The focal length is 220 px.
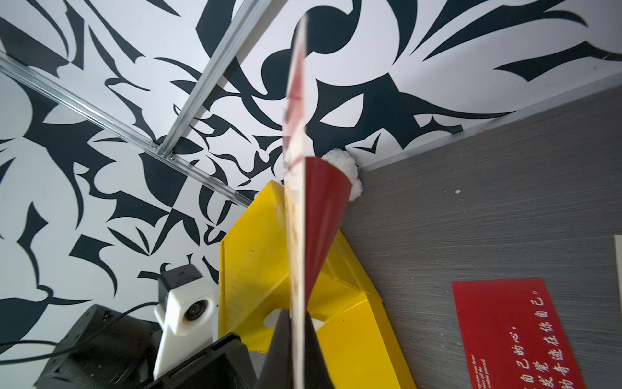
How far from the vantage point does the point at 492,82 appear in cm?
36.4

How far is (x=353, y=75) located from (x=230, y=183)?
62.8cm

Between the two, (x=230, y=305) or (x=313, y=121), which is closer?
(x=230, y=305)

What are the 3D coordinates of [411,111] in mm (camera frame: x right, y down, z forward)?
(230, -163, 446)

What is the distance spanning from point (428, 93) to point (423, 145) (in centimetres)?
12.5

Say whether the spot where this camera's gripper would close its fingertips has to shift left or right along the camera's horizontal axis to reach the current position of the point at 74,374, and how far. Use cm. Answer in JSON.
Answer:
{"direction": "left", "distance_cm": 19.2}

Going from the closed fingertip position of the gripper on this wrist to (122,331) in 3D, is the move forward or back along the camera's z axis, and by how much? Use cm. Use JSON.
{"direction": "forward", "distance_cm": 11.5}

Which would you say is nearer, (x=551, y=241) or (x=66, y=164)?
(x=551, y=241)

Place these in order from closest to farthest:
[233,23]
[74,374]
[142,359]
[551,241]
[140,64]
[74,374] < [142,359] < [551,241] < [233,23] < [140,64]

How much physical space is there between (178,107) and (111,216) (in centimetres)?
36.8

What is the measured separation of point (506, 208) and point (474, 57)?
225 mm

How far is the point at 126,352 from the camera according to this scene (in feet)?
0.677

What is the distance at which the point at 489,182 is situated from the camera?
0.360 m

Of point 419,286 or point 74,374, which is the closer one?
point 74,374

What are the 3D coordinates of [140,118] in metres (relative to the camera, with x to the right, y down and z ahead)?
(-0.475, -0.217, 0.650)

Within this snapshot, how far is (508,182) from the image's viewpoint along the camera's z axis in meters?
0.340

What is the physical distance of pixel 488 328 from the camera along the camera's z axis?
28.6 centimetres

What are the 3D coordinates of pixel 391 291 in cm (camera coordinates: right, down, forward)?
(16.7, 16.1, 39.6)

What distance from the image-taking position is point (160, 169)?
0.765 metres

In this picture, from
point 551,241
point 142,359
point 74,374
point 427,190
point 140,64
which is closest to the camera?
point 74,374

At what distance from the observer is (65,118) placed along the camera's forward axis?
61.9 cm

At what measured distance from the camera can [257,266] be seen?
34.2 cm

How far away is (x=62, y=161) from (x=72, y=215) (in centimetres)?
14.3

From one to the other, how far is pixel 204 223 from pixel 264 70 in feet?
1.932

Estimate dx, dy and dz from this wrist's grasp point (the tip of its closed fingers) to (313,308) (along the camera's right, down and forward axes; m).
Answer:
(0.020, 0.109, 0.239)

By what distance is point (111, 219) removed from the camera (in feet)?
2.123

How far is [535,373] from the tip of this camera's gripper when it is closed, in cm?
33.4
